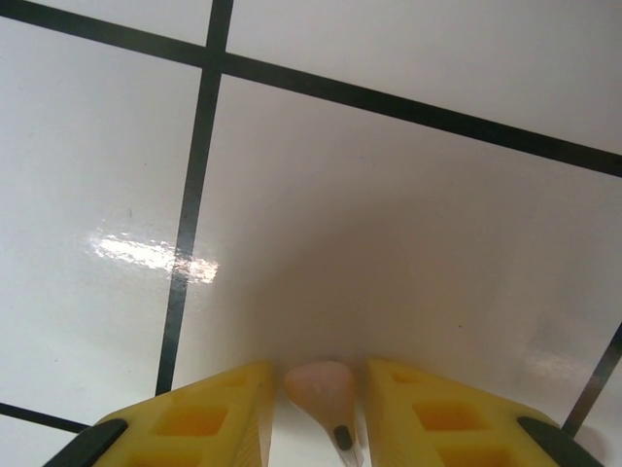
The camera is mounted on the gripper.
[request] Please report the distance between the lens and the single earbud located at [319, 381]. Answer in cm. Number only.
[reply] 8.6
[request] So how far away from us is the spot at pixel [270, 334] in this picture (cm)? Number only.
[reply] 9.1
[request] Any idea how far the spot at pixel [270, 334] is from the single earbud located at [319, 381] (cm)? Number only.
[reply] 1.6
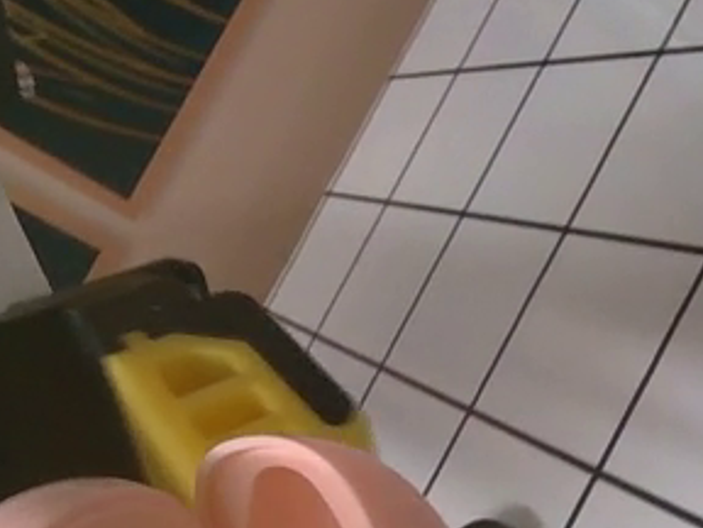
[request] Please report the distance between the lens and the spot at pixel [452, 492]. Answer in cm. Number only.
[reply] 44.1
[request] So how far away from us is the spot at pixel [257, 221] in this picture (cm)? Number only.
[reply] 79.7
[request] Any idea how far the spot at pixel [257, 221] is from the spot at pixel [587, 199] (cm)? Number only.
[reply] 37.6
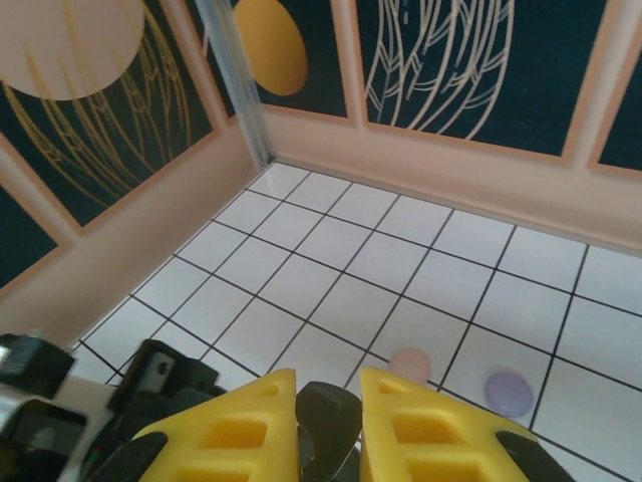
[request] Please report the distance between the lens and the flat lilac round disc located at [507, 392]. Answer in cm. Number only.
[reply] 44.7
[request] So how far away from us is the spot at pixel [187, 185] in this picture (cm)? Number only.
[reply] 78.1
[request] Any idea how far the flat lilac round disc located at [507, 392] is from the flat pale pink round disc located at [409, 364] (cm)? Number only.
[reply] 11.1
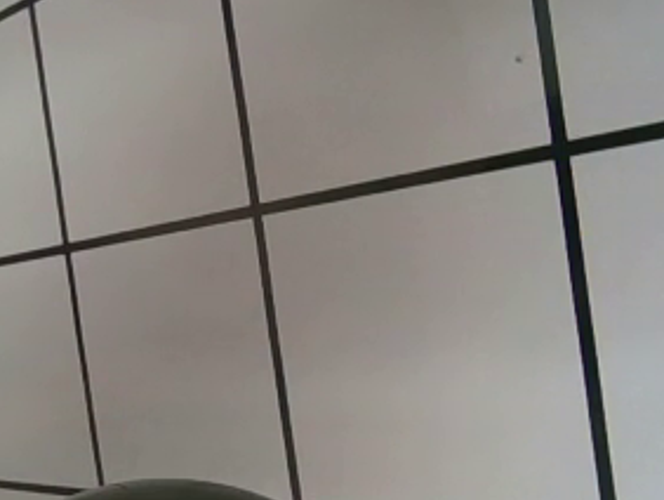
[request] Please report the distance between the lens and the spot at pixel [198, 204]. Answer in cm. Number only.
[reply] 31.8
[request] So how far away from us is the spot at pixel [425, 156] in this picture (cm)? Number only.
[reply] 26.7
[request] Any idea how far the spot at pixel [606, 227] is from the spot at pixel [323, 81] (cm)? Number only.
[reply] 9.3
